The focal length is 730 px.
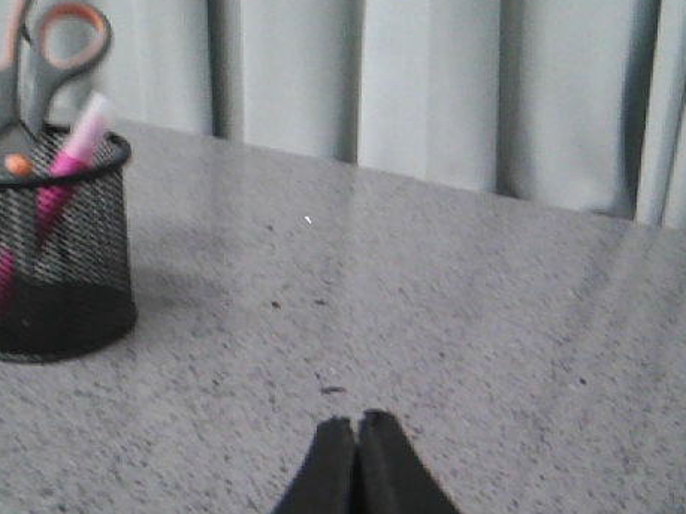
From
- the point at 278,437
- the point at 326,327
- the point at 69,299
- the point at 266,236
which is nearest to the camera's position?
the point at 278,437

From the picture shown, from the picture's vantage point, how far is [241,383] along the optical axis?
35.5 cm

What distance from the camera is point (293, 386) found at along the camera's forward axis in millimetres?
355

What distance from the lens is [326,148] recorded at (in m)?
0.69

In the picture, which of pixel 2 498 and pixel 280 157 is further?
pixel 280 157

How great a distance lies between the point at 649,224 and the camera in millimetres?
580

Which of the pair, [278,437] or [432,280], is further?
[432,280]

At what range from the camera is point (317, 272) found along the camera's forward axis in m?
0.47

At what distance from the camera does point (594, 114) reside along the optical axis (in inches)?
23.93

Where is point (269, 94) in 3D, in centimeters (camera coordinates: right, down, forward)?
(-6.8, -15.0, 68.4)

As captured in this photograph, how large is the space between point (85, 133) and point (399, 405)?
0.687 feet

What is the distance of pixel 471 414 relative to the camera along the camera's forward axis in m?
0.34

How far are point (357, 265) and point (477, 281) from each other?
3.11 inches

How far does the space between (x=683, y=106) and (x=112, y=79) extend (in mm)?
546

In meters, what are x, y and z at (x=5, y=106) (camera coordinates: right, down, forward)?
(-0.170, -0.076, 0.377)

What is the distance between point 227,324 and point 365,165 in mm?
312

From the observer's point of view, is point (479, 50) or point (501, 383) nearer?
point (501, 383)

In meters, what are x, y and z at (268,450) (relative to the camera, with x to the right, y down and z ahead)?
(-0.032, 0.083, 0.312)

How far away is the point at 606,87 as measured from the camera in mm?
593

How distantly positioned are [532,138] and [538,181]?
3.9 centimetres

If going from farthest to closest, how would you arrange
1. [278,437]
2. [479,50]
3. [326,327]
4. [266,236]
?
1. [479,50]
2. [266,236]
3. [326,327]
4. [278,437]

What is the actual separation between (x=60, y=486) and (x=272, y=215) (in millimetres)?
294

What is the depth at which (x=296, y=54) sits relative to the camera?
661 mm
